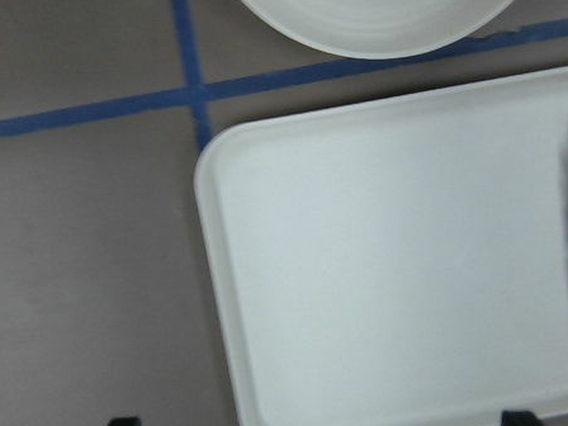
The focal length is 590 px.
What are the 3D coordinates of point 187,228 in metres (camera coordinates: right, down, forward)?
(-0.059, 0.010, 0.355)

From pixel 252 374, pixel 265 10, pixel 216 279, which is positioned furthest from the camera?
pixel 252 374

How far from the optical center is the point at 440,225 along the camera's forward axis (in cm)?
36.3

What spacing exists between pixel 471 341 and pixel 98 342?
23.8cm

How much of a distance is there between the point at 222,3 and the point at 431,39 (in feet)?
0.379

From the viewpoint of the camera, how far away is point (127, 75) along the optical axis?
33.2 centimetres

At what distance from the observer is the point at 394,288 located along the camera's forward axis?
0.371 m

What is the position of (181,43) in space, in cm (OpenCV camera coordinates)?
(-5.7, -9.5, 33.0)

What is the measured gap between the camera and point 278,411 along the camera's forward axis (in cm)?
38.6

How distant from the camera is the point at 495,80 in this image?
331 millimetres

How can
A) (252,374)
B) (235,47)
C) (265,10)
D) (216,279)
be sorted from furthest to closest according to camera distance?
(252,374) → (216,279) → (235,47) → (265,10)

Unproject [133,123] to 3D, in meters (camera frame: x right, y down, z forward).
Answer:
(-0.087, -0.051, 0.339)

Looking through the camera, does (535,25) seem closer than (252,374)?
Yes

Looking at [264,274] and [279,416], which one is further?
[279,416]

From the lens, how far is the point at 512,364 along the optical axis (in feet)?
1.272

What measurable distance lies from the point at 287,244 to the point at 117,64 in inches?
5.65

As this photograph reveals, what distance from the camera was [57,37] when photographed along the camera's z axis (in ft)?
1.066

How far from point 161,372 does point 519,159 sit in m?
0.258

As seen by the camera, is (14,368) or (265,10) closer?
(265,10)

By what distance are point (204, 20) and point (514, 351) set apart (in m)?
0.282

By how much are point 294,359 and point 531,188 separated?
0.181 m

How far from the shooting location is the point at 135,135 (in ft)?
1.115

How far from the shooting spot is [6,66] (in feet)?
1.072
